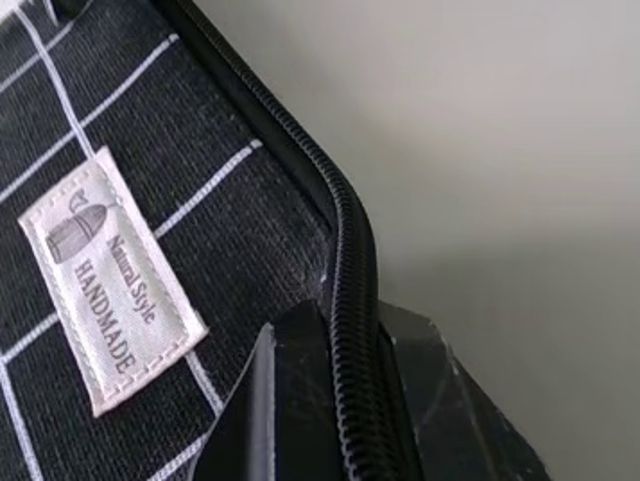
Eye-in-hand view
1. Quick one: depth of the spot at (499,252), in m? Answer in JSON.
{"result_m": 0.103}
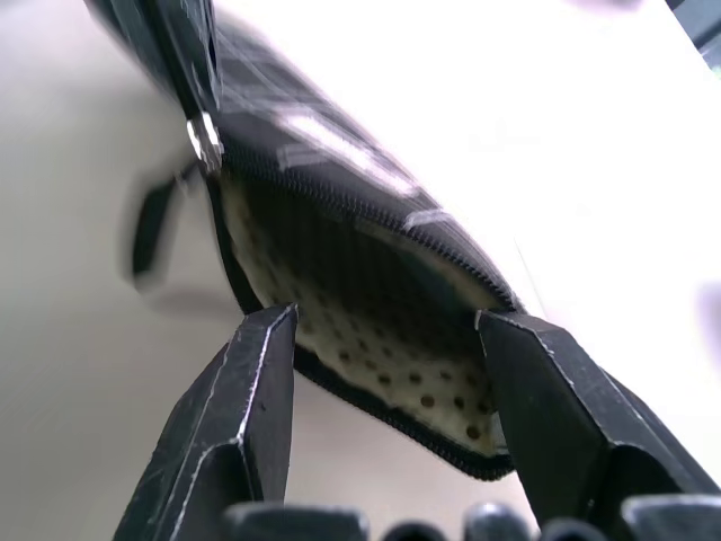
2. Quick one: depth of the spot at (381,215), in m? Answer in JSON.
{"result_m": 0.091}
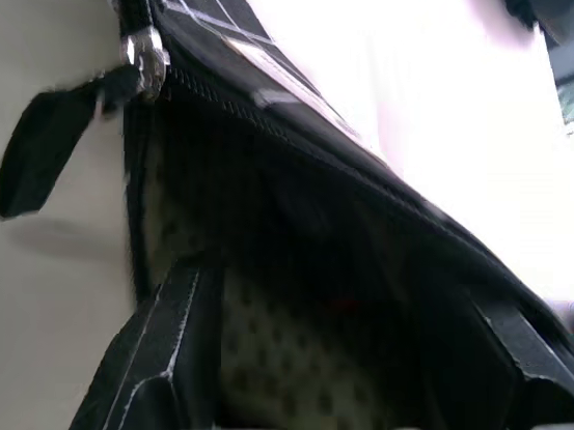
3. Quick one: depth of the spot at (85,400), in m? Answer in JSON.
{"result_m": 0.058}
